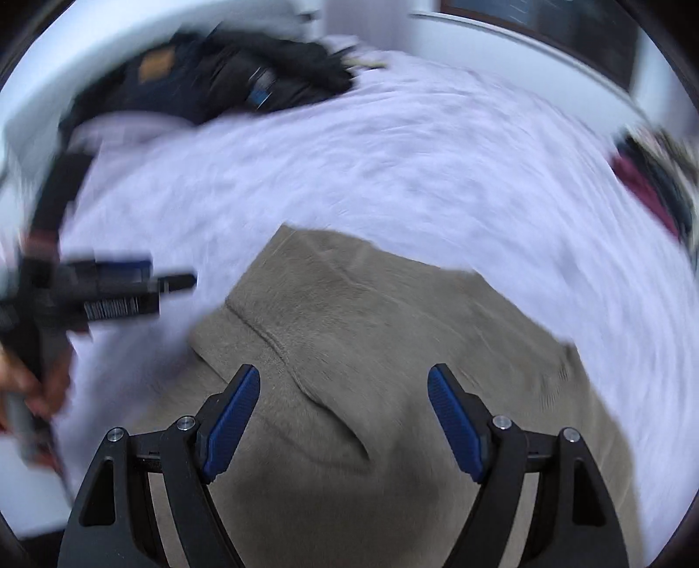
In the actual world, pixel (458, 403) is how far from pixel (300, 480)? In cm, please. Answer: 11.8 cm
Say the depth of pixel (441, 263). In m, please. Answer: 0.230 m
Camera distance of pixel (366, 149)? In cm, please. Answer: 33.6 cm
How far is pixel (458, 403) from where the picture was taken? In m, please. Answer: 0.083 m
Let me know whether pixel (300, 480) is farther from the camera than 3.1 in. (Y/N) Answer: Y
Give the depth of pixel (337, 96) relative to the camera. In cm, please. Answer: 48.3 cm
